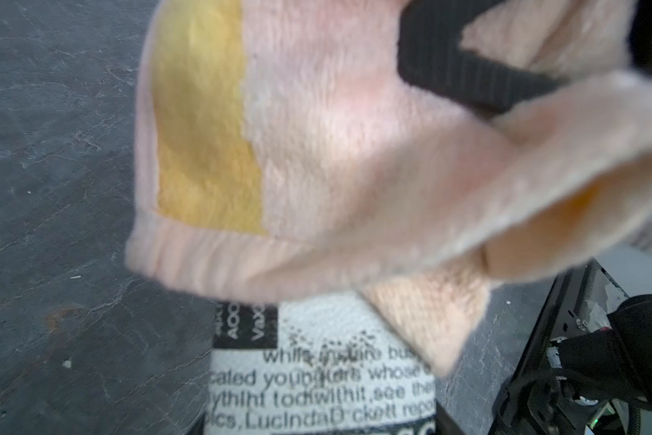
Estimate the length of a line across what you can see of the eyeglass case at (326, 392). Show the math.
Real span ≈ 5.7 cm
Opposite edges: (208, 392), (434, 392)
Apparent span = 434 − 208 = 226 px
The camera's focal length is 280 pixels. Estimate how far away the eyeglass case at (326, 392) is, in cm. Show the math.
Distance from the camera = focal length × real span ÷ apparent span = 280 × 5.7 ÷ 226 = 7.1 cm
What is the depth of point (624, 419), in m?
0.353
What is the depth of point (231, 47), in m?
0.064
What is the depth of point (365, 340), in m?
0.070
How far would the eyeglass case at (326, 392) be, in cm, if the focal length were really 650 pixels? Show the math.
Distance from the camera = focal length × real span ÷ apparent span = 650 × 5.7 ÷ 226 = 16.4 cm
